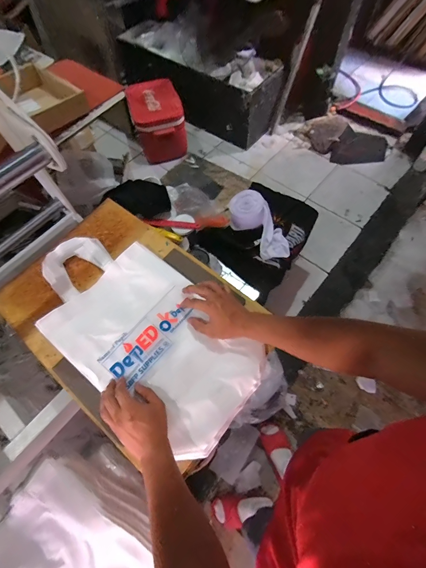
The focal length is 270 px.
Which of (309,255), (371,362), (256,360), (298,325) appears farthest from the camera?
(309,255)

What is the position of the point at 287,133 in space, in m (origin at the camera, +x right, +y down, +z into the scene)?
(0.564, -1.129, 2.037)

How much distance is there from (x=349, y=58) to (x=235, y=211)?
1965 millimetres

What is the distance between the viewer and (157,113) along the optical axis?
72.54 inches

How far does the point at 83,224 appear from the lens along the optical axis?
0.773 m

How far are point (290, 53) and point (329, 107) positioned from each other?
23.21 inches

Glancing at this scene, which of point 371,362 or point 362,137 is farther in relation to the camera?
point 362,137

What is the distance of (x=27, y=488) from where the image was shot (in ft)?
2.077

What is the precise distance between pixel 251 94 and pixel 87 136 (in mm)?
1058

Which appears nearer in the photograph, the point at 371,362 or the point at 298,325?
the point at 371,362

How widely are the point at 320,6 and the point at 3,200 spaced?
189.0 cm

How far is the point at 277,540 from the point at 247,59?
220.7 cm

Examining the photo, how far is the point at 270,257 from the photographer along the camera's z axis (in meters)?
1.174

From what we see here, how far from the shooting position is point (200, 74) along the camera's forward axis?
1.857 metres

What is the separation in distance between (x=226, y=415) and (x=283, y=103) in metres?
2.160

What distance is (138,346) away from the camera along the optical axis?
1.881 feet

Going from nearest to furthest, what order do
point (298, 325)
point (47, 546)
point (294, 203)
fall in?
point (298, 325) → point (47, 546) → point (294, 203)

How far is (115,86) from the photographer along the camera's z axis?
3.735 ft

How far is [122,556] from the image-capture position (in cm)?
57.7

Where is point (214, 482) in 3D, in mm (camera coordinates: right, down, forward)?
(6, 868, 1182)

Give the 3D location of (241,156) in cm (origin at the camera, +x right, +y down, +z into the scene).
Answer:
(22.3, -98.4, 208.5)

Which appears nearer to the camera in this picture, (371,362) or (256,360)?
(371,362)

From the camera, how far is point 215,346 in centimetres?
56.9
